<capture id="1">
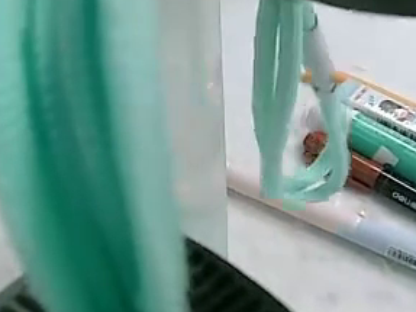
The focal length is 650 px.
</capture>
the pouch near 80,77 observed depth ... 119 mm
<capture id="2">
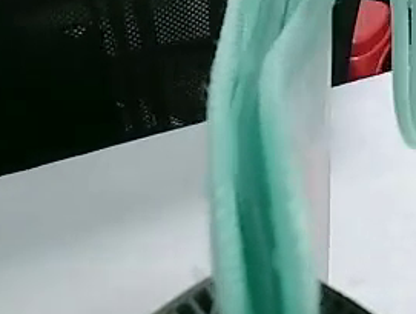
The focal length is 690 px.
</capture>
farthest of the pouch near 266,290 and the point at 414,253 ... The point at 414,253
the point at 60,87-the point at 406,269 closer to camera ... The point at 406,269
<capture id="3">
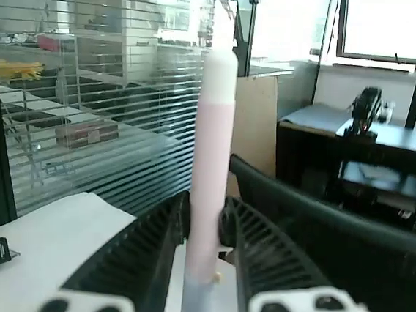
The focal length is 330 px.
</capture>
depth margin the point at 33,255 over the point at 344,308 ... 537 mm
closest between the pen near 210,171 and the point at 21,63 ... The pen near 210,171
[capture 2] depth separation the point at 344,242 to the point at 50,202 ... 88 mm
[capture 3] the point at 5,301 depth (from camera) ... 512 mm
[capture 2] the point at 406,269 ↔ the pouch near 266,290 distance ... 262 mm
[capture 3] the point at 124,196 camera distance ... 1018 mm
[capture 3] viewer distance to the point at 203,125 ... 119 mm
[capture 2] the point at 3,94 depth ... 569 mm
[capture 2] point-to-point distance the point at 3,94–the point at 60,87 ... 43 mm
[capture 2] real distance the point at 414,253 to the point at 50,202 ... 240 mm
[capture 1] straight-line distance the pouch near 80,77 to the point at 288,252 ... 191 mm
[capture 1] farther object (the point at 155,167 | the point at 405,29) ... The point at 405,29
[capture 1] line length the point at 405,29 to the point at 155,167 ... 297 mm
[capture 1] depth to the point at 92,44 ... 119 mm
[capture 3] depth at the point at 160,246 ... 100 mm
